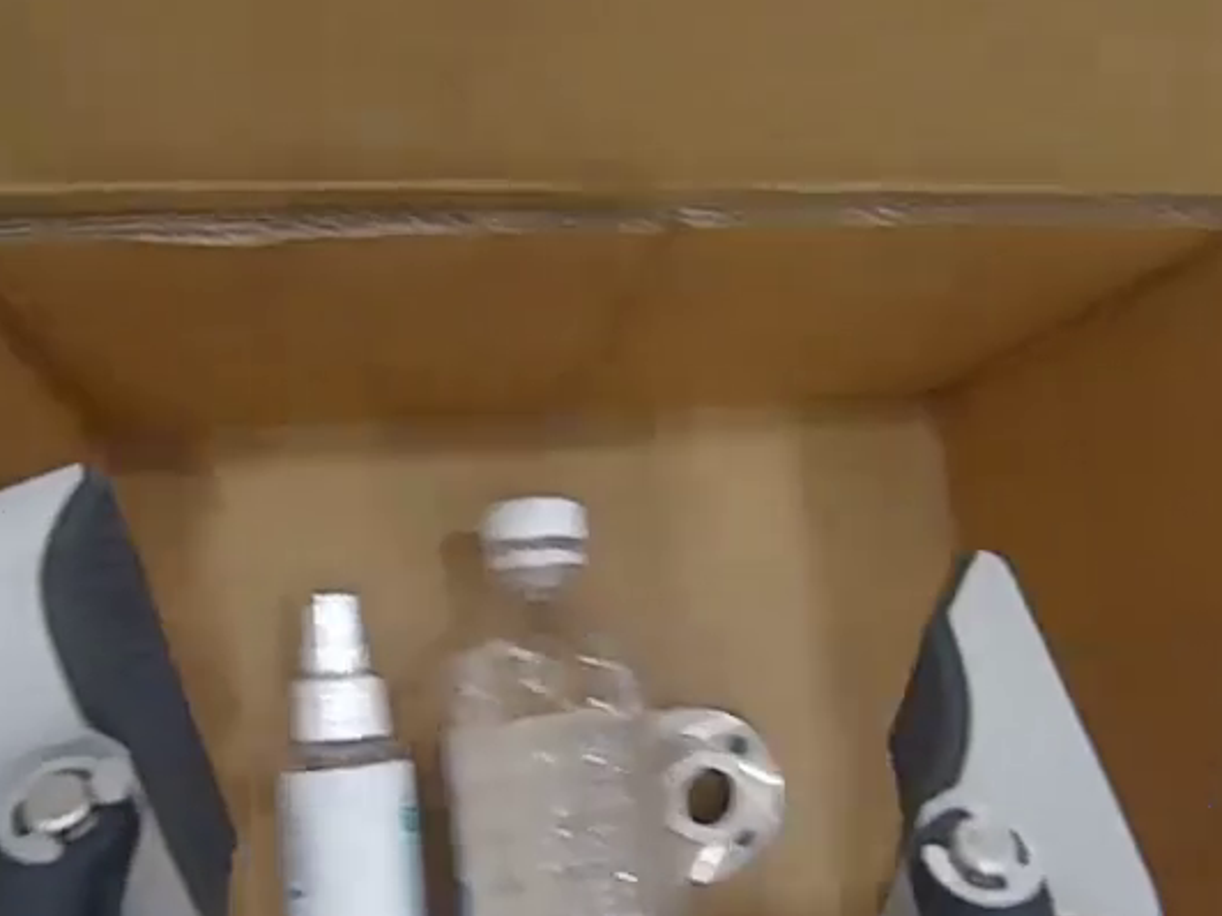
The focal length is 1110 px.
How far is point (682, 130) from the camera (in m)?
0.201
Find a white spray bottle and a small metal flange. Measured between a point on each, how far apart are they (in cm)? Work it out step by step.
White spray bottle: at (350, 852), depth ≈ 30.8 cm
Small metal flange: at (716, 785), depth ≈ 35.5 cm
Difference in the image plane ≈ 11.0 cm
Depth difference = 35.5 - 30.8 = 4.7 cm
Total distance = √(difference in the image plane² + depth difference²) = √(11.0² + 4.7²) = 12.0 cm
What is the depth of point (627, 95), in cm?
19.0
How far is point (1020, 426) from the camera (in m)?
0.349
